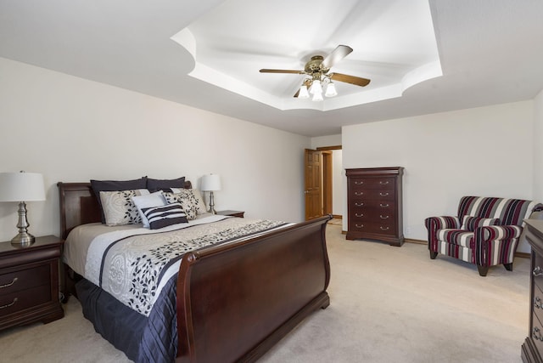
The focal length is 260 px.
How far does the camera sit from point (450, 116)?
440 cm

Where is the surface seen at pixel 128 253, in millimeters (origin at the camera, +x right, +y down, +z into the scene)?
(-965, 487, 1770)

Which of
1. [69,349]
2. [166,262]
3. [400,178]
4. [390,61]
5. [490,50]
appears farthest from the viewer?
[400,178]

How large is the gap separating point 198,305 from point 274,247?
2.23 ft

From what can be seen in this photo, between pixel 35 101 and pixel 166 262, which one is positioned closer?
pixel 166 262

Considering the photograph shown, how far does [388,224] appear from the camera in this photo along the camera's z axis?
463cm

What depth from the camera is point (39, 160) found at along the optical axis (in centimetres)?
259

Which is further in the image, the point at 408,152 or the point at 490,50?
the point at 408,152

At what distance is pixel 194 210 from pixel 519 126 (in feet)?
15.8

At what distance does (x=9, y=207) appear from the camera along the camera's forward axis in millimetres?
2412

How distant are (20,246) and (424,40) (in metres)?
3.95

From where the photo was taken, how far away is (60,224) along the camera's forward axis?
2.65 m

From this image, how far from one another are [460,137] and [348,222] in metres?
2.35

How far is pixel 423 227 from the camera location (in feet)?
15.4

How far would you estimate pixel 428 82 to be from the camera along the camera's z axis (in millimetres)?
3020

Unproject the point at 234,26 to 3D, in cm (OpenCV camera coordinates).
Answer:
(-31, -132, 223)

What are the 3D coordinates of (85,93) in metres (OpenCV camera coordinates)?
(-2.05, -0.97, 2.88)

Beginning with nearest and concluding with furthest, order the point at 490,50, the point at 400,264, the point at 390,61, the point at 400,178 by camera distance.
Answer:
the point at 490,50
the point at 390,61
the point at 400,264
the point at 400,178

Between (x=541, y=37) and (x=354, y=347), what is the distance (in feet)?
9.13

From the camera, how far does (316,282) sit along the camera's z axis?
2344 mm

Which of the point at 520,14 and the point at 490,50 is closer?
the point at 520,14

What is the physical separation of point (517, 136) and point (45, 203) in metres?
6.15

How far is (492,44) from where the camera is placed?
218 centimetres
